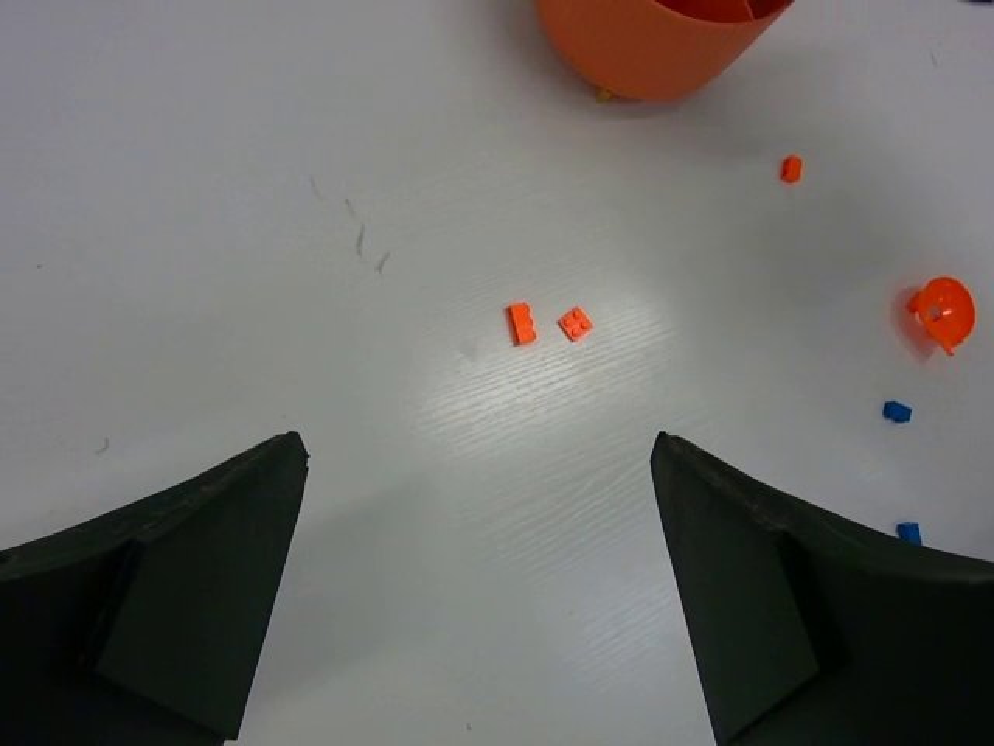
How far off are the gripper fingertips from the round orange plastic dish at x=646, y=50?
A. 284mm
B. 170mm
C. 61mm
D. 102mm
Answer: A
Please report the left/right offset of the small orange square at x=575, y=322 from the gripper.
A. right by 52mm
B. left by 52mm
Answer: A
Forward distance along the approach axis, fingertips to the small orange square at x=575, y=322?
A. 180mm
B. 306mm
C. 62mm
D. 106mm
Answer: A
